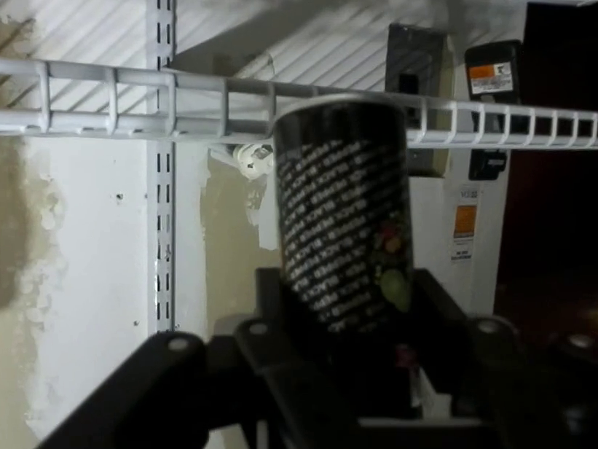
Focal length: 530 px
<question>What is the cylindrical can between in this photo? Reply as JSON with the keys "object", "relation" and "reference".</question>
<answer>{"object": "cylindrical can", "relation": "between", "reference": "gripper fingers"}</answer>
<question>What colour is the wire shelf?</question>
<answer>The wire shelf is white.</answer>
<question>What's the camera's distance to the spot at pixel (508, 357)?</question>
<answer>0.112 m</answer>
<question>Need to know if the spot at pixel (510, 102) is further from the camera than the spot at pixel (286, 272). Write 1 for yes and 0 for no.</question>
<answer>1</answer>
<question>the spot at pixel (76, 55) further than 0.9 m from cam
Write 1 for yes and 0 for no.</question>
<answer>0</answer>
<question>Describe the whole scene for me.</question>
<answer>A gripper is holding a dark printed can upright in front of a white wire shelf. Behind it is a wall with patchy paint and a vertical slotted metal strip. On the right there are some orange and white labels and a very dark area.</answer>
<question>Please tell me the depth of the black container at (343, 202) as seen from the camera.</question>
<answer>0.145 m</answer>
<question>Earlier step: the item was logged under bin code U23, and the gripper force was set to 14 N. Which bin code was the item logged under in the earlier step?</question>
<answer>The item was logged under bin code U23.</answer>
